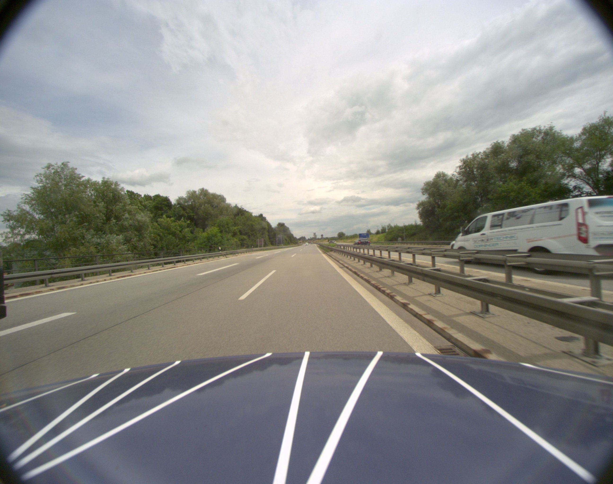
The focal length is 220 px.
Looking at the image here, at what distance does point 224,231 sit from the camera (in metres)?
42.9

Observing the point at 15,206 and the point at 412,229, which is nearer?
the point at 15,206

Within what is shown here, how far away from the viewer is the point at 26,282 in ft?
7.03

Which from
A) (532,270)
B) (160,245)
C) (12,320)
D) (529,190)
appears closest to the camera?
(12,320)

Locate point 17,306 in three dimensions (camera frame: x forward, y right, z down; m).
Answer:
(2.09, -2.82, 0.60)

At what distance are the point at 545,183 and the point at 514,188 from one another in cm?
502

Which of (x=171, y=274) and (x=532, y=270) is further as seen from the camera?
(x=171, y=274)

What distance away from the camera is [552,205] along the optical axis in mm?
21106

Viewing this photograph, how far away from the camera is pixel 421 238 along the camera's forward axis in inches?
1800

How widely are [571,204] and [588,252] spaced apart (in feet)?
83.6

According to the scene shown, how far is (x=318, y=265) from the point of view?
1504 cm

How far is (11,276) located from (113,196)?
114ft

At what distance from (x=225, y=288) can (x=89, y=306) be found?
3748mm

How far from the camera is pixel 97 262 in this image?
11.5 meters

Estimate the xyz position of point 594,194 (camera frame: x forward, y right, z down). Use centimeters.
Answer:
(1927, 2572, -448)

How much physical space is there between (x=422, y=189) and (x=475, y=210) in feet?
64.3

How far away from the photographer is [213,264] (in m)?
18.0

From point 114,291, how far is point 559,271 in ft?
41.3

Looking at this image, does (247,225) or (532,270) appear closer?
(532,270)

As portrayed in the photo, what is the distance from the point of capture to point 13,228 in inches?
81.6

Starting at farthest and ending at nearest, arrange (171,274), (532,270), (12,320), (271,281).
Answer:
(171,274) > (271,281) > (532,270) > (12,320)

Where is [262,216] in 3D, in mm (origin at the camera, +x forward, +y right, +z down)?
(74891, -15565, -9862)

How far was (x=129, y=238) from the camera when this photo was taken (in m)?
29.2
